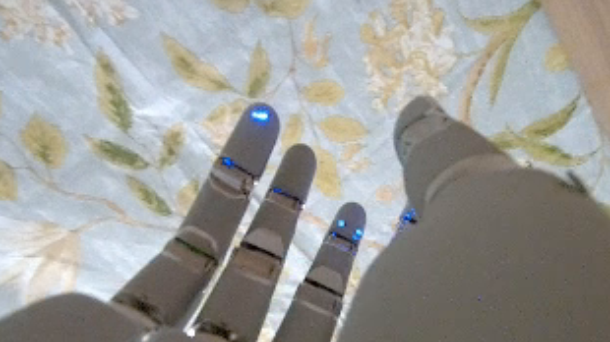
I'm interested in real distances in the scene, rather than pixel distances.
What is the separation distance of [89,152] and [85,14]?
86 millimetres

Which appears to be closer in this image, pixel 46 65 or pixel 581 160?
pixel 46 65

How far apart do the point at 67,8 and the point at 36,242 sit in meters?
0.16

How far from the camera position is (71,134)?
0.34 meters

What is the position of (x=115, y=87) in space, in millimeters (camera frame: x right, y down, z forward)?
(-134, -51, 330)

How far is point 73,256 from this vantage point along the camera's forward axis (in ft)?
1.16

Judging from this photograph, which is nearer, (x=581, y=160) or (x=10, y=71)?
(x=10, y=71)

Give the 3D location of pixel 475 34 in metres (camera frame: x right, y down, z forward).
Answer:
(0.125, -0.089, 0.337)

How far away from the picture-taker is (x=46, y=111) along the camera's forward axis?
1.088ft

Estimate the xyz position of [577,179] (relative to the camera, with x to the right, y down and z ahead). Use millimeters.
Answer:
(231, 8, 368)

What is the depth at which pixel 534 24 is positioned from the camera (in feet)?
1.11

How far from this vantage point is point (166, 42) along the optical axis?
32.5 cm

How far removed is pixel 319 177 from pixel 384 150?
5.5cm

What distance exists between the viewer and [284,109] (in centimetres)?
34.0

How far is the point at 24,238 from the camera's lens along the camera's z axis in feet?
1.15

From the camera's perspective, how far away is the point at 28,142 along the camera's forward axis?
335mm

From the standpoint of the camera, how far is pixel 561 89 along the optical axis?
35.0 cm

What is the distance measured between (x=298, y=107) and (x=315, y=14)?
0.192 feet

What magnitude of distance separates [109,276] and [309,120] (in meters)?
0.20

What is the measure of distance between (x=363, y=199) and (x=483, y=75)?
0.12 m
